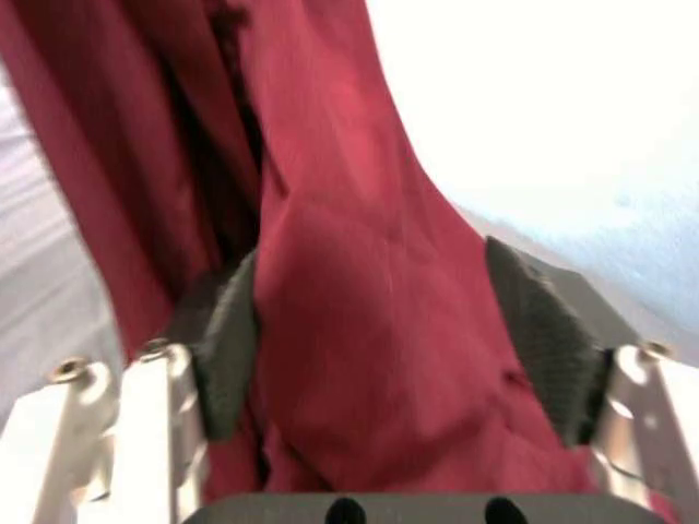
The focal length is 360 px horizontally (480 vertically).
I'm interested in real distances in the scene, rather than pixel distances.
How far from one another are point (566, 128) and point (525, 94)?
57 mm

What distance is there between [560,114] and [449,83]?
14.2 cm

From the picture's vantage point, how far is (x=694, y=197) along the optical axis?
0.379 metres

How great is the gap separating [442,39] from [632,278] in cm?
33.3

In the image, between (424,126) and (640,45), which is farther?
(424,126)

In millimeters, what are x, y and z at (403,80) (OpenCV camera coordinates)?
(85, -203, 520)

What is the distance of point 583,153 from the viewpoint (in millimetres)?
422

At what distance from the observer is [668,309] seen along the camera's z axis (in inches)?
16.73

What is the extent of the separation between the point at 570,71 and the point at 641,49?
0.063 m

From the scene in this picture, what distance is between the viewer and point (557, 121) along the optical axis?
16.82 inches

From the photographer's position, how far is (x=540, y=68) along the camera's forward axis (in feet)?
1.377

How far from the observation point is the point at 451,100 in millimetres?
490

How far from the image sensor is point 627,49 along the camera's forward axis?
0.371 m

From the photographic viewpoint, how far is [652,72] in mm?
366

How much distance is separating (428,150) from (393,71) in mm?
102

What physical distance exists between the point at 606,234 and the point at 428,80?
0.275 metres

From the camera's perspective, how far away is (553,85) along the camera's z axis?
418 mm

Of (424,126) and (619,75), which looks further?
(424,126)

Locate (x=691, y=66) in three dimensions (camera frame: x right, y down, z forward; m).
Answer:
(0.346, -0.148, 0.349)

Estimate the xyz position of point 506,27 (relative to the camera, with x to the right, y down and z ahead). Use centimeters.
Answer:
(19.6, -21.6, 42.7)
